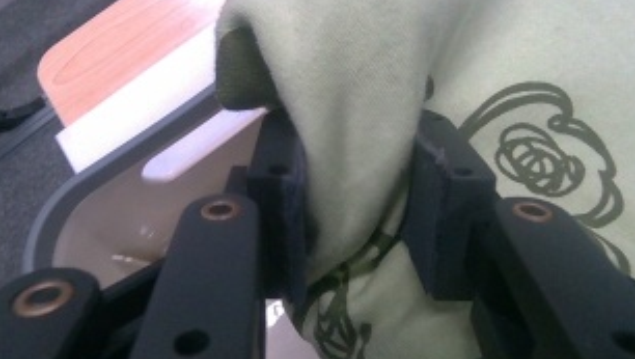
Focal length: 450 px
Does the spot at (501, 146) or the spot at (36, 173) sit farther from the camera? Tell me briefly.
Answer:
Probably the spot at (36, 173).
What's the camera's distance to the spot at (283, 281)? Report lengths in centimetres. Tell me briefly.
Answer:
About 9.1 centimetres from the camera.
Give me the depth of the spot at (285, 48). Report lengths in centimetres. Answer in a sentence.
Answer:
It's about 9.1 centimetres away.
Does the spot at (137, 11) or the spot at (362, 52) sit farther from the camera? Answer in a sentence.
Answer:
I think the spot at (137, 11).
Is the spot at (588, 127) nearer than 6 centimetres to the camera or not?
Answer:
no
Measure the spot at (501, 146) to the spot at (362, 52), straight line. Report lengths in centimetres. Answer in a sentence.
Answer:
I'd say 4.1 centimetres.
